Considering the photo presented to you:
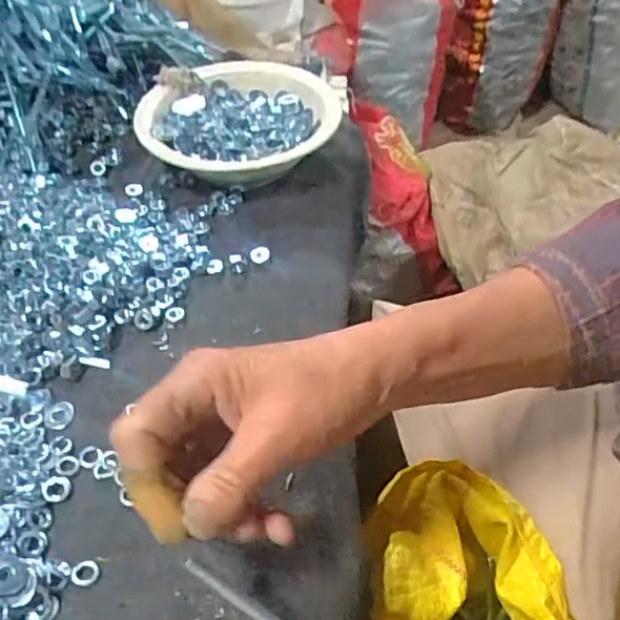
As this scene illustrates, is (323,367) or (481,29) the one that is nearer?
(323,367)

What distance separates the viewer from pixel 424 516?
420mm

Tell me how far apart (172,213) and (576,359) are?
0.334 meters

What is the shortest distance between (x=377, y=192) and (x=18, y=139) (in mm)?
392

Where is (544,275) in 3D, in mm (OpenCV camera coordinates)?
(121, -15, 325)

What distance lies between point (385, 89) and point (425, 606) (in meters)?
0.936

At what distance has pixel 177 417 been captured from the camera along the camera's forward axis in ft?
0.800

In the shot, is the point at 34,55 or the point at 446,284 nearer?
the point at 34,55

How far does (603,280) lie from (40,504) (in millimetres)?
319

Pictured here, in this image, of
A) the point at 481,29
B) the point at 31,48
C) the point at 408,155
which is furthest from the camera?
the point at 481,29

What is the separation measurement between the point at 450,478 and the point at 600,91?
148.4cm

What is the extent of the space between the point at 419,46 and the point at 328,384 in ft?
3.268

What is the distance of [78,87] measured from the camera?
2.021 feet

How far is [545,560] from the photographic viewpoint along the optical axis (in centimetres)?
41.1

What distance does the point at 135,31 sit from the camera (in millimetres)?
640

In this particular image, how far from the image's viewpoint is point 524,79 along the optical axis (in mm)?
1651

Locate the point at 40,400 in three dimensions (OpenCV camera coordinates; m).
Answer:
(-0.167, 0.058, 0.372)

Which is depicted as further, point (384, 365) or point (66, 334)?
point (66, 334)

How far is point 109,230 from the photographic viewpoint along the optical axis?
0.475 metres

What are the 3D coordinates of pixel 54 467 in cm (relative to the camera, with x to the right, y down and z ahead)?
(-14.6, 9.1, 33.8)

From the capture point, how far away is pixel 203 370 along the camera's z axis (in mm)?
253

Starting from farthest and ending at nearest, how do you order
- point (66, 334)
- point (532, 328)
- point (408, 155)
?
point (408, 155), point (66, 334), point (532, 328)

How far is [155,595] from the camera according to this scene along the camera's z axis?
0.288m
